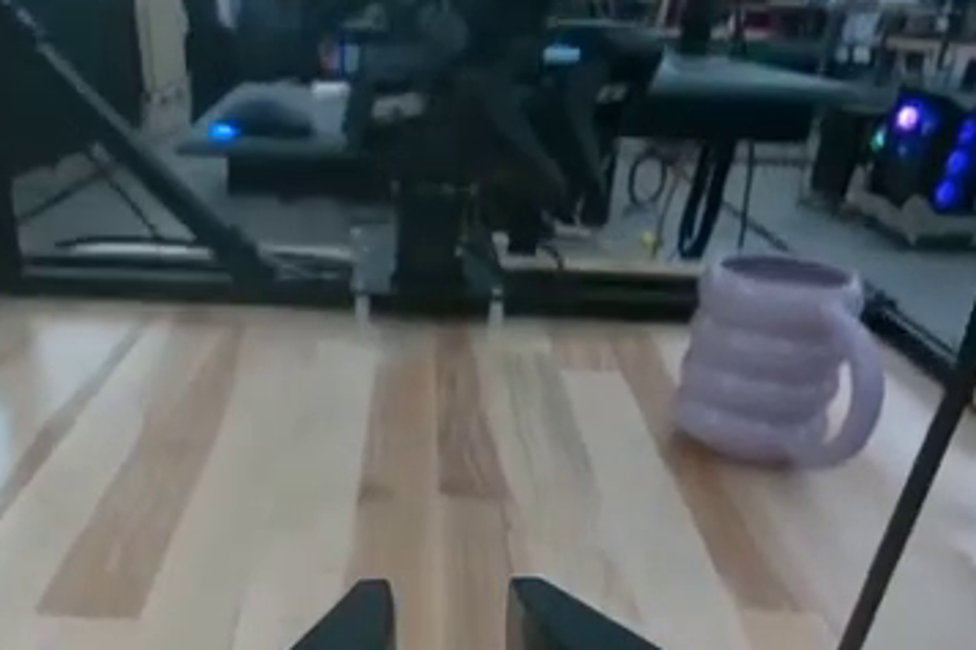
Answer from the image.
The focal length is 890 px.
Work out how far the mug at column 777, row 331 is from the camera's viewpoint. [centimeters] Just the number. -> 47.3
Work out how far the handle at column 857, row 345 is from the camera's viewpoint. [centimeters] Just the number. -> 44.2
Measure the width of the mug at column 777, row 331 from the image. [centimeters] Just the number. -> 10.3
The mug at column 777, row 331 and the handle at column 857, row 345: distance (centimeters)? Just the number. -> 4.2
